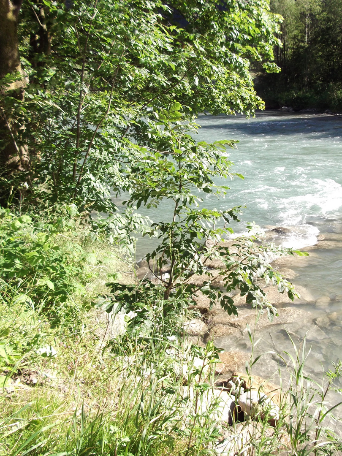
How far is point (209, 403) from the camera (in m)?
2.240
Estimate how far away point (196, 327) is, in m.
4.613
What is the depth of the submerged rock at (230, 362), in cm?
395.5
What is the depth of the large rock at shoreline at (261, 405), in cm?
242.0
